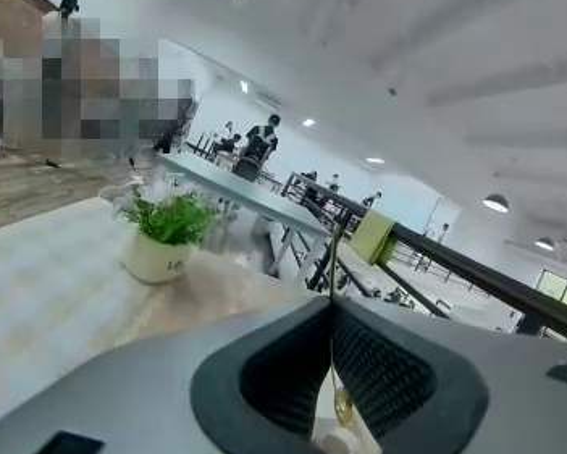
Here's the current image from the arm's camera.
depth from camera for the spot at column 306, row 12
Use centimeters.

That's 260.5 cm.

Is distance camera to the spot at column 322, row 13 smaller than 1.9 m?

No.

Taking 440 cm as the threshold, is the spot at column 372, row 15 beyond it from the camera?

No.

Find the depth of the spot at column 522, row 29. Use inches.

The camera is 43.5 in from the spot at column 522, row 29.

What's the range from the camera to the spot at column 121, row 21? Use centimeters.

It's 230.4 cm away.

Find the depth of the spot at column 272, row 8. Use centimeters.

The depth is 279.8 cm.

